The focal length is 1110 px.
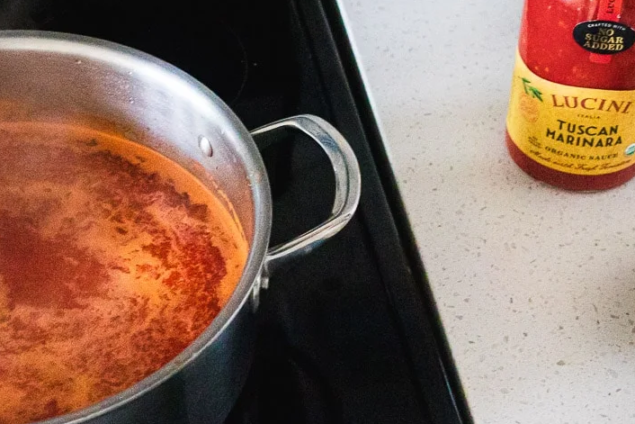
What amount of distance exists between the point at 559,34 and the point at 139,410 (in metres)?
0.40

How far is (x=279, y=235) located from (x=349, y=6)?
0.94 feet

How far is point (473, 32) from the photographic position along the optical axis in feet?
3.32

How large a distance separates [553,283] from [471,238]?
0.07 meters

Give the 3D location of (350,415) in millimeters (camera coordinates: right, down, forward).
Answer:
(22, 136, 744)

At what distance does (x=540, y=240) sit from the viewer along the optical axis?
848mm

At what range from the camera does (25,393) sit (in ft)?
2.40

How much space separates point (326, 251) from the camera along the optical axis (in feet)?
2.77

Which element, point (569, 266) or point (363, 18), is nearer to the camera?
point (569, 266)

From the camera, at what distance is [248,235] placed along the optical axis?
29.6 inches

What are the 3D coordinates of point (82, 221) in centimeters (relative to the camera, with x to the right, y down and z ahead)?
(-19, 1, 88)

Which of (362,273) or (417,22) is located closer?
(362,273)

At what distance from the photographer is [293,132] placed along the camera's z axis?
941mm

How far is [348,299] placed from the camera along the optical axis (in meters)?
0.81

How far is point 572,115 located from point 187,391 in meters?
0.37

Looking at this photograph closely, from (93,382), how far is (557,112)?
1.27ft

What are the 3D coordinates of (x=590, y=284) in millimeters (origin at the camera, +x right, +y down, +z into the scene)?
(197, 52, 816)

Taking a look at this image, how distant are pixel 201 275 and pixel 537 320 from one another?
25cm

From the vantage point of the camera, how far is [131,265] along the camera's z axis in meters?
0.85

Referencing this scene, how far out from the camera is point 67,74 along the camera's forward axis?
0.88m

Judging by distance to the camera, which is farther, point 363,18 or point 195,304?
point 363,18
